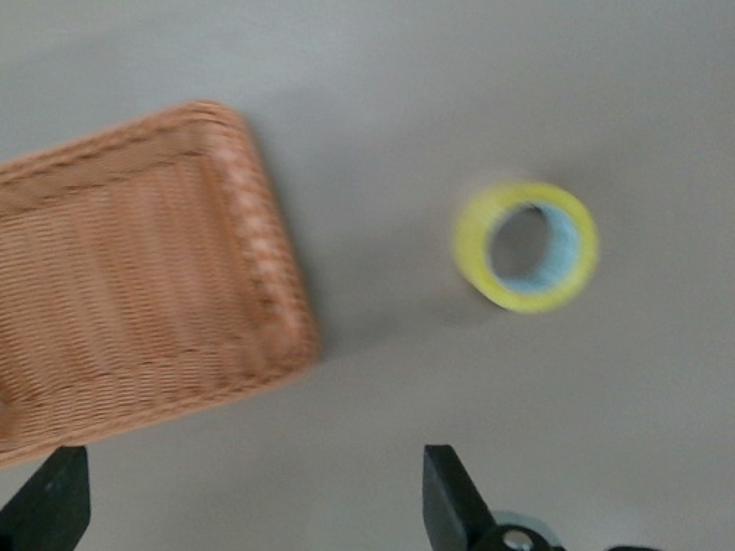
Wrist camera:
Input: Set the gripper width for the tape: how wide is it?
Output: 4.8 inches
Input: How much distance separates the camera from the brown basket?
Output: 20.2 inches
